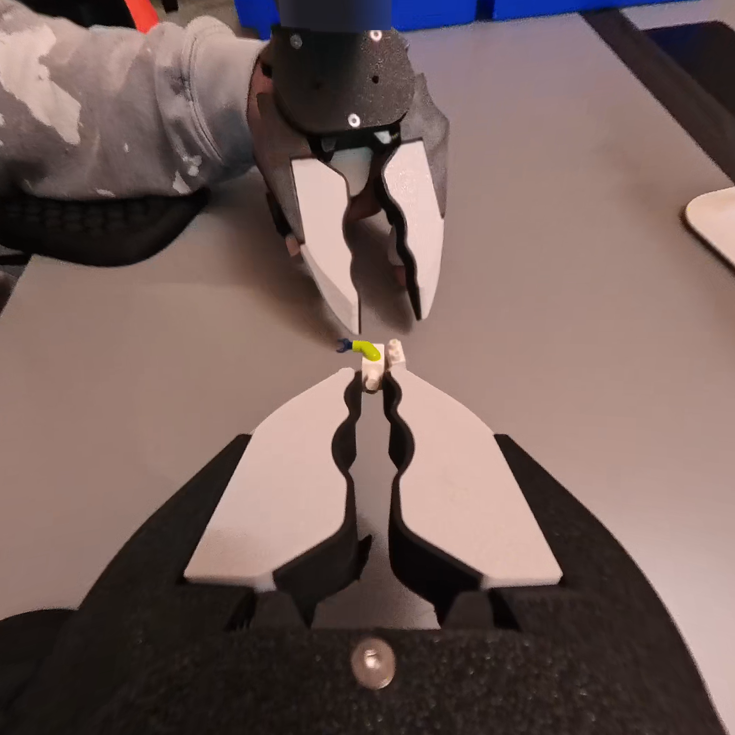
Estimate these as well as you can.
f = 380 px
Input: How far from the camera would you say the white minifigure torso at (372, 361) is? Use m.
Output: 0.134
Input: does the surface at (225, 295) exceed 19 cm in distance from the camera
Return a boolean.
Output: True
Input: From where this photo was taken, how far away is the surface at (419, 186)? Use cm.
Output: 21.5
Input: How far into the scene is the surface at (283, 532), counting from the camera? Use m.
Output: 0.069
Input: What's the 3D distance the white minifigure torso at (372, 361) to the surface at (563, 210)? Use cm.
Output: 25.1
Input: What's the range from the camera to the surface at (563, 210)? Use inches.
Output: 11.7
